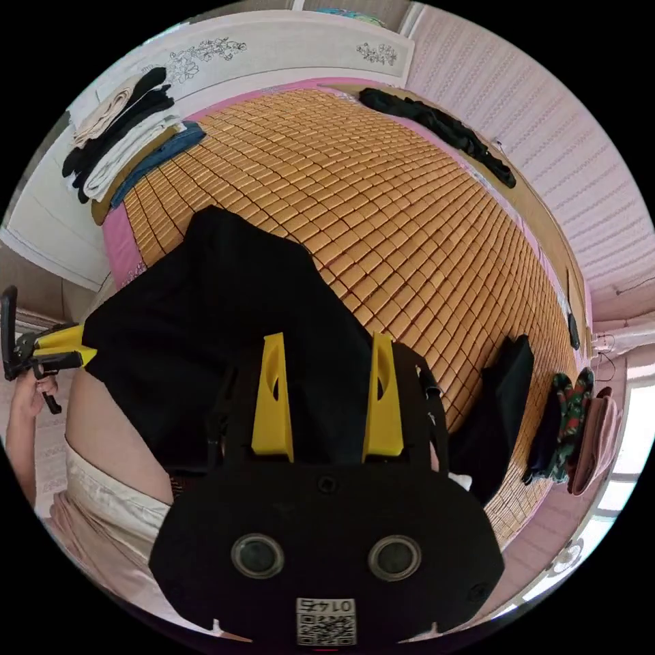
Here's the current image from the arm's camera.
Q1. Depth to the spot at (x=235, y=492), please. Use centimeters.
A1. approx. 4.0 cm

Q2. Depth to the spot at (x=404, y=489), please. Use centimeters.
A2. approx. 4.1 cm

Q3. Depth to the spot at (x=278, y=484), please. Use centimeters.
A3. approx. 4.3 cm

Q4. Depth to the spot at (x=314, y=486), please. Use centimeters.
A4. approx. 4.4 cm

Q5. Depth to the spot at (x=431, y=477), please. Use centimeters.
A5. approx. 4.3 cm

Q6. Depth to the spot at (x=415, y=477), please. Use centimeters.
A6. approx. 4.4 cm

